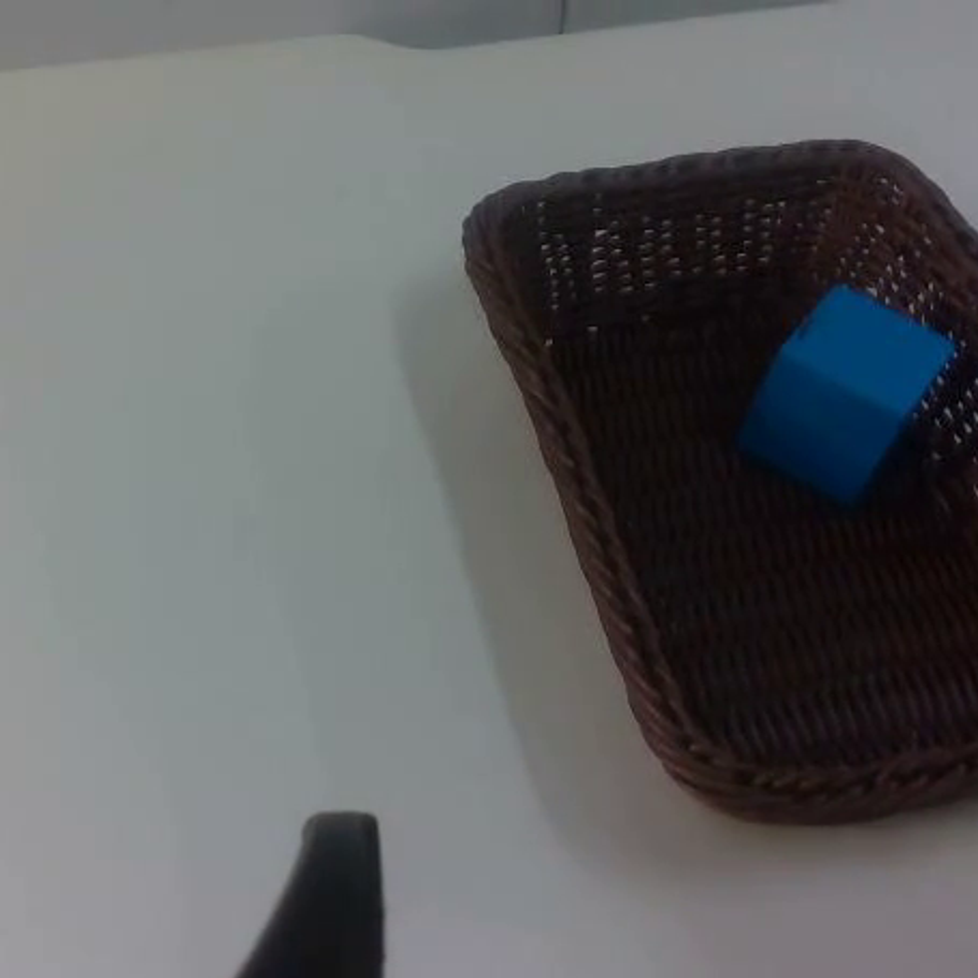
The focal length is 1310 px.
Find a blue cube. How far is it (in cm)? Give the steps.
Pixel: (843, 392)
Opposite edges: (794, 477), (891, 310)
Size in pixels = √((891 - 794)² + (477 - 310)²) = 193 px
Real size ≈ 6.9 cm
Depth = focal length · real size / size in pixels = 1310 · 6.9 / 193 = 46.8 cm
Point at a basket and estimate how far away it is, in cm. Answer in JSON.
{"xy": [559, 430], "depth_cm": 45.5}
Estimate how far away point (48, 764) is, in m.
0.445
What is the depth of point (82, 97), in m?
0.706
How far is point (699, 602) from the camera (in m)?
0.476
